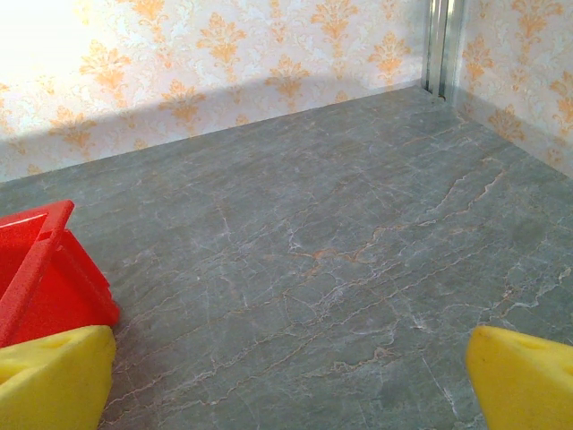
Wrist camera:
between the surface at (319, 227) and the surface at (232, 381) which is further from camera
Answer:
The surface at (319, 227)
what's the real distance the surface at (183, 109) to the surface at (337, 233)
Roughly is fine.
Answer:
30 centimeters
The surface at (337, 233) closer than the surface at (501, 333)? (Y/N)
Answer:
N
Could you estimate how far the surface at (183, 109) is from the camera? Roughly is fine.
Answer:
46 centimeters
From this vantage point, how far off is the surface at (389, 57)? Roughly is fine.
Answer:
47 centimeters
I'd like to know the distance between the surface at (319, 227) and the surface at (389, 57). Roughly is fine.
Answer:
32 centimeters
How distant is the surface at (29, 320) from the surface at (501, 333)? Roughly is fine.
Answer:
18 centimeters
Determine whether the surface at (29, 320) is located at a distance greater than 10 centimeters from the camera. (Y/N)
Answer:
Y
